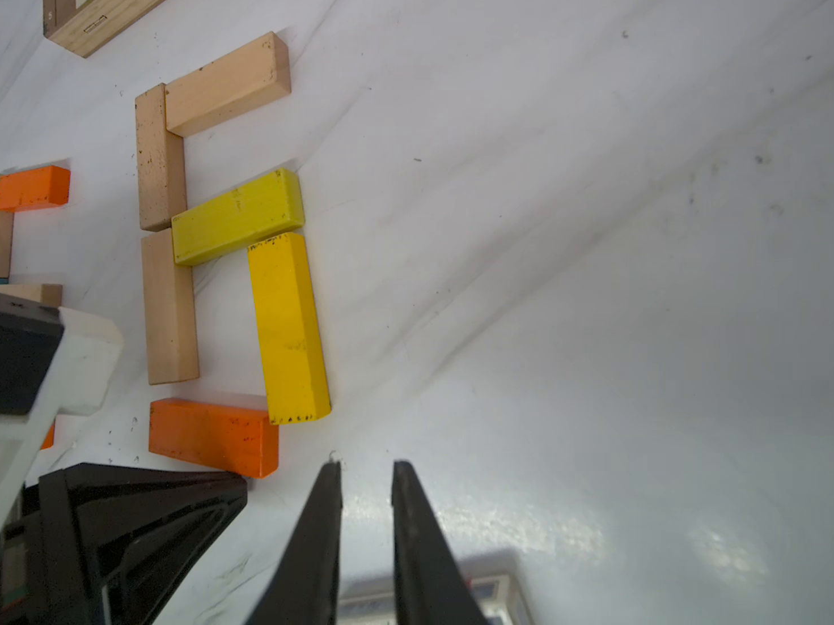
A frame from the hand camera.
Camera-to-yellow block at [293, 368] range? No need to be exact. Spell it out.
nineteen centimetres
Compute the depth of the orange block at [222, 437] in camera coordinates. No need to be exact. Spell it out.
twenty-one centimetres
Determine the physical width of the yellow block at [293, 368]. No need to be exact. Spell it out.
three centimetres
